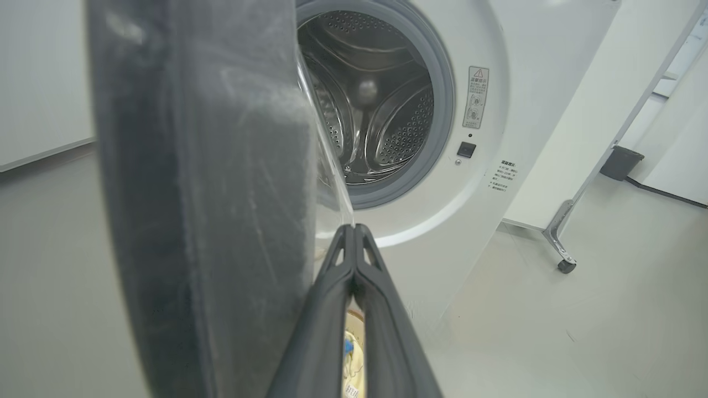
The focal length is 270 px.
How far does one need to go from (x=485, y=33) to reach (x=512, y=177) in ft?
0.656

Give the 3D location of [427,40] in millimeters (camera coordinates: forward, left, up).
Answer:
(353, -99, 199)

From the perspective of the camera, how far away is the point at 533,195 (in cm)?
109.2

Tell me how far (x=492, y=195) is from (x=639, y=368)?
0.801 meters

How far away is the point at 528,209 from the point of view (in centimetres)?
112.0

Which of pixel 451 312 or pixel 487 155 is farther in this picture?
pixel 451 312

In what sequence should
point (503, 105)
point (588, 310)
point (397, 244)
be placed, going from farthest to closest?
point (588, 310) > point (397, 244) > point (503, 105)

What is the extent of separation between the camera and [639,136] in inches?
108.12

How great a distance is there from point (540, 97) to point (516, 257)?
2.931 ft

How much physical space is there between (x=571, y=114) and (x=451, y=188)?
826 millimetres

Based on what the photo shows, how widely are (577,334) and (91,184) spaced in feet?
5.210

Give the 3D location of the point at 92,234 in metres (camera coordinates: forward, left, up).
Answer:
(0.706, 0.693, -0.111)

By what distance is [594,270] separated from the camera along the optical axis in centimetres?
108.7

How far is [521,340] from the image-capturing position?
2.331 feet

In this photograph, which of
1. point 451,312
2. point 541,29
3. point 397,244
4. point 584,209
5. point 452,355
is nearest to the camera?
point 541,29

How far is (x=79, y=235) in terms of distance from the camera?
69.1 cm

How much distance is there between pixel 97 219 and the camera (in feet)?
2.463

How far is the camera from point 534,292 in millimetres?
892

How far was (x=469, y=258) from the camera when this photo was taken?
0.480 meters

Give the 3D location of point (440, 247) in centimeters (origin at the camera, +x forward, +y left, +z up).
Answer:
(48.0, -15.5, -9.8)

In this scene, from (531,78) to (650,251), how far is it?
5.749 ft

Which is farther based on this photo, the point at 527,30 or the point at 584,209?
the point at 584,209

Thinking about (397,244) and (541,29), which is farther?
(397,244)
